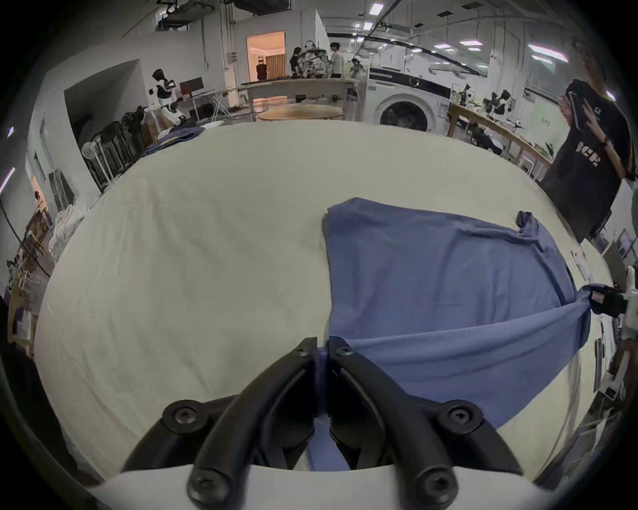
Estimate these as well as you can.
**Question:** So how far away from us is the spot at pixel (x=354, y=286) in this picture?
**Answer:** 7.9 in

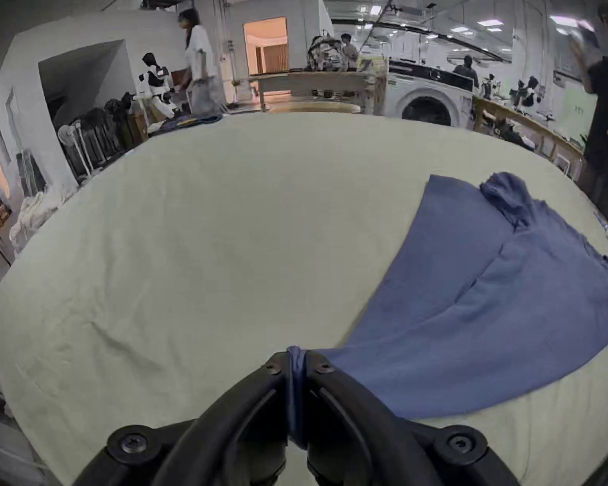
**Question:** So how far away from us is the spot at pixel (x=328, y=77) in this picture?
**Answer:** 46.2 in

